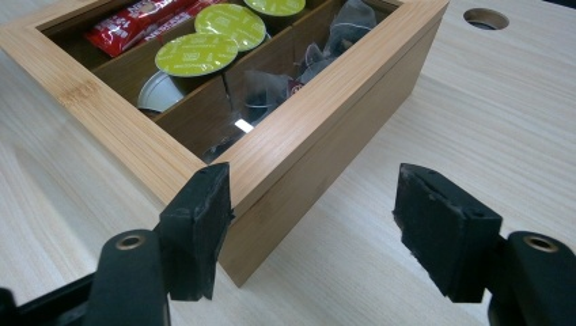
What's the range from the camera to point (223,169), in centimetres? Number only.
9.2
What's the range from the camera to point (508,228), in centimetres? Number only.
20.0
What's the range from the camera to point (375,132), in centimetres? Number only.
24.8
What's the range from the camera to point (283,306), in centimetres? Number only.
17.7
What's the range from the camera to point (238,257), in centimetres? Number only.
15.0
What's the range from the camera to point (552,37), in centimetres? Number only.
32.8
